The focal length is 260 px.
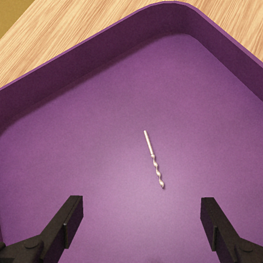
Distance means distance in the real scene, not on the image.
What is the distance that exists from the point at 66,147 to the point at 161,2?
18.5cm

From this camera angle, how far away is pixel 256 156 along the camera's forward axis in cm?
21.3

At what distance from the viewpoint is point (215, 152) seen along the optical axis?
22.4 cm

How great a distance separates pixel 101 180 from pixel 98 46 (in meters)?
0.15

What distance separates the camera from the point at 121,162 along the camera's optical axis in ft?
0.81

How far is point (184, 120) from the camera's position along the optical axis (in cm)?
24.8

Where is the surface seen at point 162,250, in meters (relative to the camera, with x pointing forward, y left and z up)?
(0.200, -0.024, -0.091)

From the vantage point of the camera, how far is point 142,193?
8.89 inches

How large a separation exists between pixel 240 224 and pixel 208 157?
5.9 centimetres

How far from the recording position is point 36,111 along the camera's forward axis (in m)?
0.31

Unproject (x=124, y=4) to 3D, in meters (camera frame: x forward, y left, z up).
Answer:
(0.370, 0.009, 0.179)

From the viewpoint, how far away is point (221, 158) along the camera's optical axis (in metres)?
0.22

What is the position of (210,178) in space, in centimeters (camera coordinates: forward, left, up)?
(21.5, -6.6, -4.0)

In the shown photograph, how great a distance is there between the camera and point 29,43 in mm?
387

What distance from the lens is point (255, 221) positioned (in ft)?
0.62
